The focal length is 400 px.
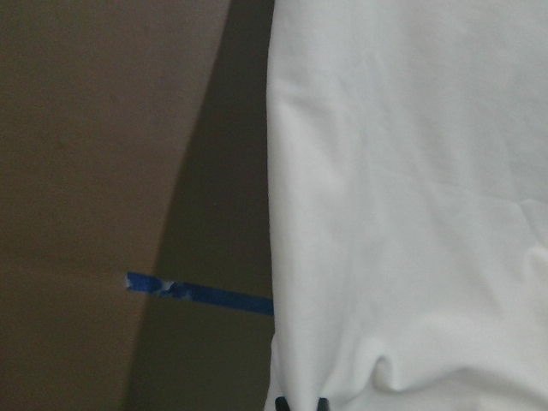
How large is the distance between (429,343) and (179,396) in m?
0.144

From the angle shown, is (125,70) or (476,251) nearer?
(125,70)

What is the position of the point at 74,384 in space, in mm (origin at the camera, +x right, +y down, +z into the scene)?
(-107, 95, 214)

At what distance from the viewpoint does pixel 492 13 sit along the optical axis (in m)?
0.230

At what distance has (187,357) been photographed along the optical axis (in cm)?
22.4

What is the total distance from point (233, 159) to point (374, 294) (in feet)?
0.346

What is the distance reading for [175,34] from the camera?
19.9 centimetres

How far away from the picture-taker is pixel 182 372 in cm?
22.5

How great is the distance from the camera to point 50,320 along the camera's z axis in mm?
207

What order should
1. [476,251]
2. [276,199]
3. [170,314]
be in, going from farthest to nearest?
[476,251], [170,314], [276,199]

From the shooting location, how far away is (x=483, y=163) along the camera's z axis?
0.800 feet

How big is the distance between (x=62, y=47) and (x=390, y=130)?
173 millimetres

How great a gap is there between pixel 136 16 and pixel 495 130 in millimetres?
212

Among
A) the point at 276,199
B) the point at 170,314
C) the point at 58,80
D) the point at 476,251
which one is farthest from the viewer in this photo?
the point at 476,251

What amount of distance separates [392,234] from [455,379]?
0.298ft

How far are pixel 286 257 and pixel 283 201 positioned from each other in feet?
0.072

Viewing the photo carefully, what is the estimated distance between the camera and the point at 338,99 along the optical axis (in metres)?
0.174

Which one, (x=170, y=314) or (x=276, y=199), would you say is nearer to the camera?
(x=276, y=199)

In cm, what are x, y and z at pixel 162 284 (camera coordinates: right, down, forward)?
(-6.1, 4.2, 21.6)

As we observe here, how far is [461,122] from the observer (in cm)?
23.6

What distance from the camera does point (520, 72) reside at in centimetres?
23.9

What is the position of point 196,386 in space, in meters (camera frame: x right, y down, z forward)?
(-0.044, 0.102, 0.227)

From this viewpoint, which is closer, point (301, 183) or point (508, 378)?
point (301, 183)
